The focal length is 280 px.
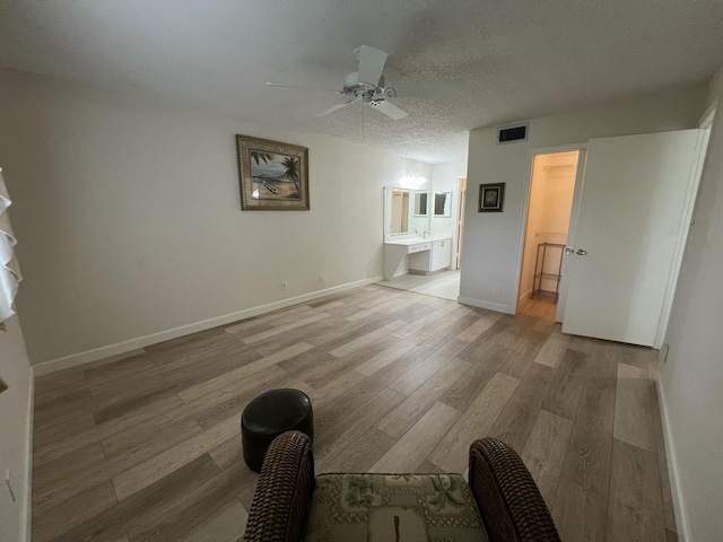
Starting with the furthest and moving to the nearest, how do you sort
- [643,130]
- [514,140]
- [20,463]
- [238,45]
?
[514,140], [643,130], [238,45], [20,463]

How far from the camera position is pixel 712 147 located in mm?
2066

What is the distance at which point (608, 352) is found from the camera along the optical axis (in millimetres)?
2793

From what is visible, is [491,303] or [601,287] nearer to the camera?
[601,287]

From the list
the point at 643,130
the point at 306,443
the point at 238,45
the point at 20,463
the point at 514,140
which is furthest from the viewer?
the point at 514,140

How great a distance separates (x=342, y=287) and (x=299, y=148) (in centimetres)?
231

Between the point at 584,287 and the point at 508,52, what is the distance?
8.16 feet

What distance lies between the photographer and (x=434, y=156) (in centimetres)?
560

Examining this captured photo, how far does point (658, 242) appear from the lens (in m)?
2.68

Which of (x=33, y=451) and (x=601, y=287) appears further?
(x=601, y=287)

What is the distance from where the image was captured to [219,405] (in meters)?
2.06

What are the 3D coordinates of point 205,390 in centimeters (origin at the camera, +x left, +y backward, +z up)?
(124, -223, -94)

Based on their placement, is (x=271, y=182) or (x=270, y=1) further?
(x=271, y=182)

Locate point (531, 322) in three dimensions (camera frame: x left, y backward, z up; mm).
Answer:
(-2138, -3549, -646)

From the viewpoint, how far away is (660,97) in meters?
2.62

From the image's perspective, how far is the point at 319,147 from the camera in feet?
13.8

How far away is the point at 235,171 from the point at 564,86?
3.45 m

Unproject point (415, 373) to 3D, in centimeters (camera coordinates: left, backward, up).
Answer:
(-47, -246, -89)

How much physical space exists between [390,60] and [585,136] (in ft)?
7.91

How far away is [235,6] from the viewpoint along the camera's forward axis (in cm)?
151

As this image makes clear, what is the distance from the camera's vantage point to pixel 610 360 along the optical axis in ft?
8.67

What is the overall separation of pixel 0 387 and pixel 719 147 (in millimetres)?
3861

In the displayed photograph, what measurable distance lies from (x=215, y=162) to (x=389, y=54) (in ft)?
7.48
